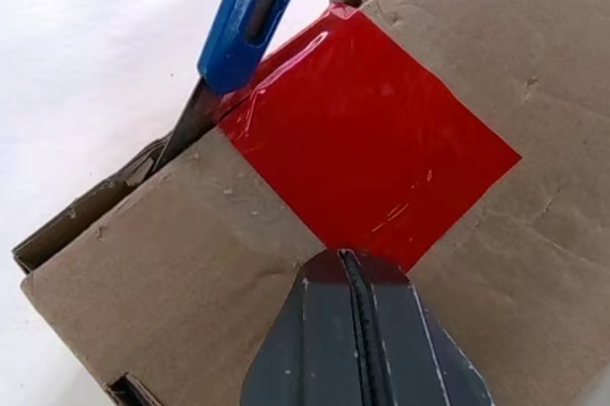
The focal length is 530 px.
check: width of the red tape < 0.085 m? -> Yep
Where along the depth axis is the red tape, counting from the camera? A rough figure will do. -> It's about 0.11 m away.
